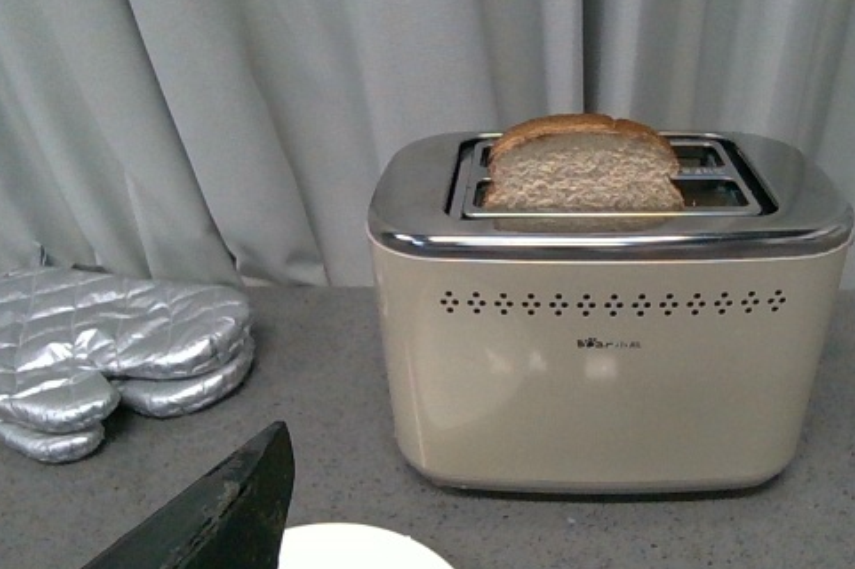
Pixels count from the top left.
- range to the large beige-champagne metal toaster from gripper tips: 11 inches
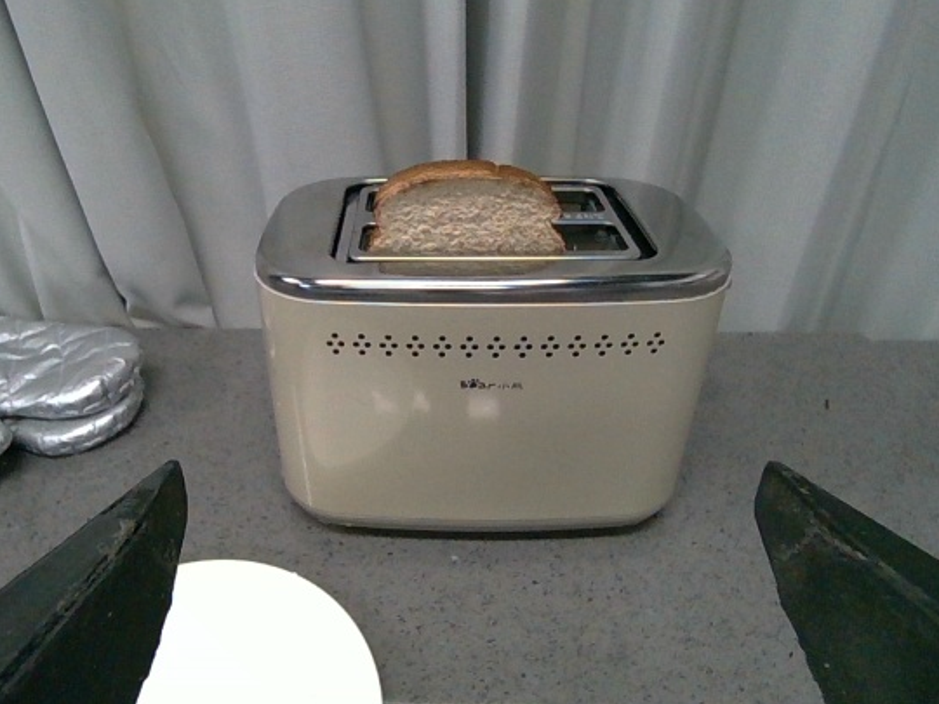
- range to the plate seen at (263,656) from gripper tips: 12 inches
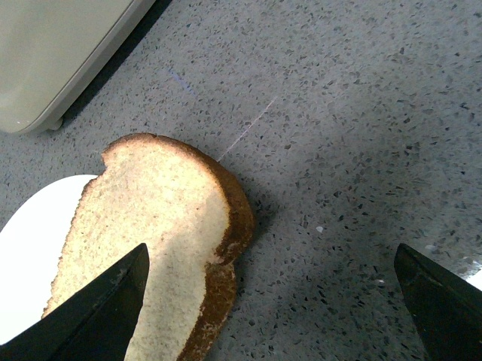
- range to the bread from gripper tips: 2 inches
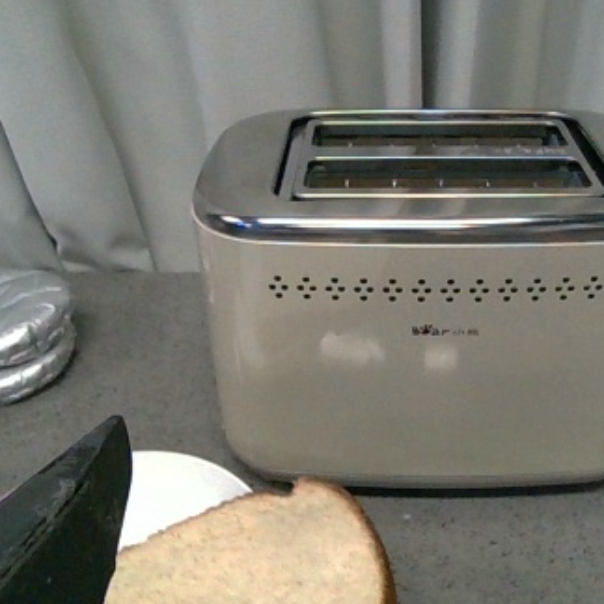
- range to the bread from gripper tips: 9 inches
